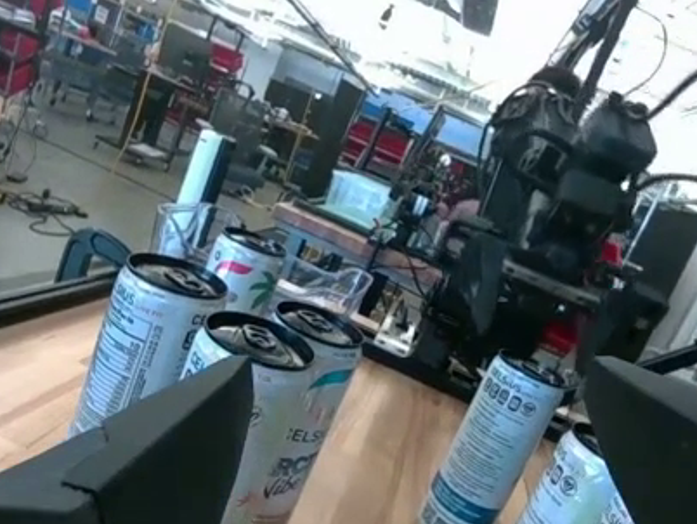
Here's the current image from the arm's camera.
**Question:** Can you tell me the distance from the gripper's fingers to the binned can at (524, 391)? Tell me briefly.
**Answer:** 12.1 inches in a straight line.

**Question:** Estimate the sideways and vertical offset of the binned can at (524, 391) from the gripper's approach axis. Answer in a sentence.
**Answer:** Go 3.7 inches right and 5.9 inches down.

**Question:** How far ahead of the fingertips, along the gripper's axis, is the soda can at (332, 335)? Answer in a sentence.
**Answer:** That'd be 7.6 inches.

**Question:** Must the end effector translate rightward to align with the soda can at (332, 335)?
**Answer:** no

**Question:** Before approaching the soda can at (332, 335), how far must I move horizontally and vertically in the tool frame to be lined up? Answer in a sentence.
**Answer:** It's 1.4 inches left and 3.2 inches down in the gripper's frame.

